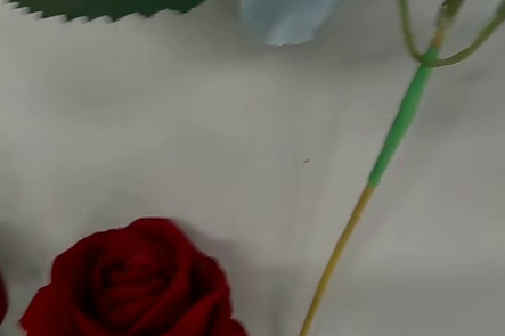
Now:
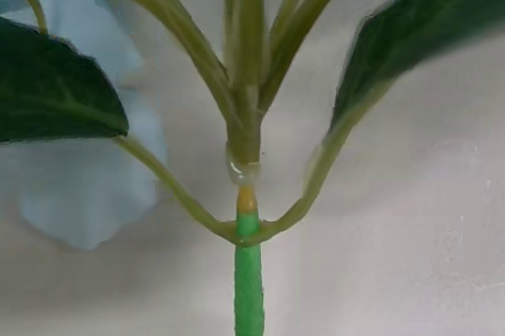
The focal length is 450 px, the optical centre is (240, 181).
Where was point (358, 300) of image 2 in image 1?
[435, 127]
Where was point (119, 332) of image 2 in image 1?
[273, 140]
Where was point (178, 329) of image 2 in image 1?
[312, 140]
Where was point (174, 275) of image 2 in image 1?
[316, 101]
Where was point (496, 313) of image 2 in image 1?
out of view
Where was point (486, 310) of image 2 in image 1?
out of view
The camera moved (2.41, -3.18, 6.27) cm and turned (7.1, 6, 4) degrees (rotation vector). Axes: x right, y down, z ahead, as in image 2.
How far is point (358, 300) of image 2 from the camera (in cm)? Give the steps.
Same point in image 1: (435, 127)
Lens distortion: small
With the camera's turn undone = (435, 127) rotated by (-7.1, -6, -4) degrees = (378, 173)
Parallax in y = 173 − 300 = -127 px
Pixels from centre = 173 − 181 = -8 px
Depth = (focal length × move down − pixels from centre × move ahead) / parallax = (450 × (-3.18) − (-8) × 6.27) / (-127) = (-1431 − (-50.16)) / (-127) = -1380.84 / (-127) = 10.9 cm
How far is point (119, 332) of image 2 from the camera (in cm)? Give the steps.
Same point in image 1: (273, 140)
Lens distortion: small
With the camera's turn undone = (273, 140) rotated by (-7.1, -6, -4) degrees = (225, 195)
Parallax in y = 195 − 332 = -137 px
Pixels from centre = 195 − 181 = 14 px
Depth = (focal length × move down − pixels from centre × move ahead) / parallax = (450 × (-3.18) − 14 × 6.27) / (-137) = (-1431 − 87.78) / (-137) = -1518.78 / (-137) = 11.1 cm
